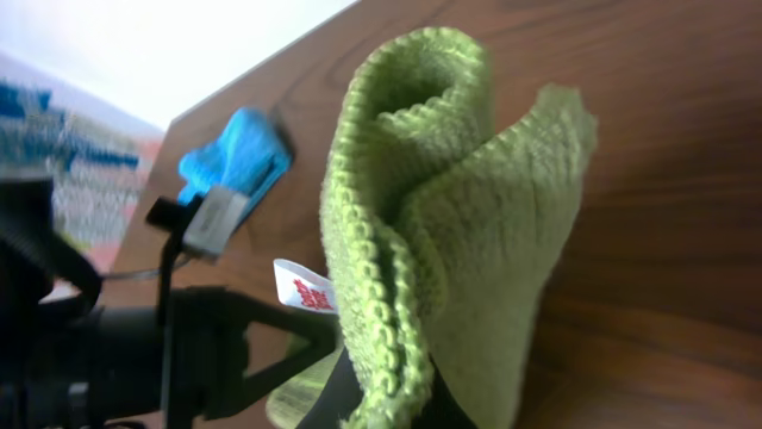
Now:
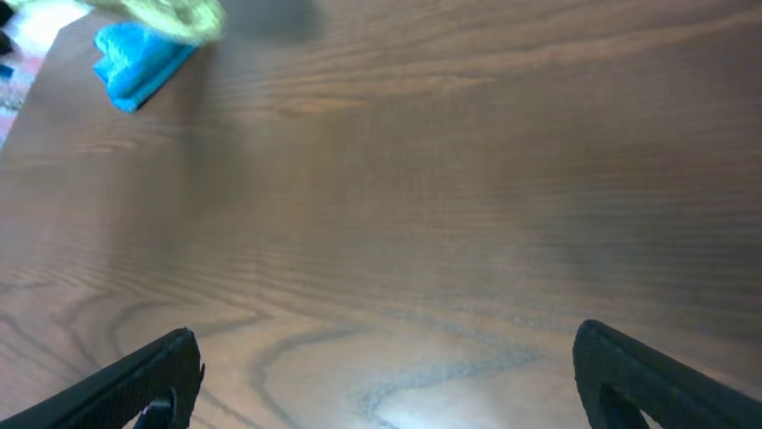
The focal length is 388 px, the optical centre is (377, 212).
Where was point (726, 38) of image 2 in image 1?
out of view
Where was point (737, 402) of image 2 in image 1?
on the gripper
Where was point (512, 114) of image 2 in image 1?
out of view
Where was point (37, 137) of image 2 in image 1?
[143, 248]
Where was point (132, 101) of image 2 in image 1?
hidden
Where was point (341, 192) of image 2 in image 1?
out of view
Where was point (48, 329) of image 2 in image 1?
out of view
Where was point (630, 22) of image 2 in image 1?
out of view
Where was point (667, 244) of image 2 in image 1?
out of view
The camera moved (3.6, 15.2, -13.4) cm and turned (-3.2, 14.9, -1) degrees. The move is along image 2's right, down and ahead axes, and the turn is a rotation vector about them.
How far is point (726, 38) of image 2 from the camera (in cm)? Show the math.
Same point in image 1: out of view, so can't triangulate
Estimated depth ≈ 20.8 cm
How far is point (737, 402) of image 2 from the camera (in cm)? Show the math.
Same point in image 1: it moves with the camera, so can't triangulate
Estimated depth ≈ 5.8 cm
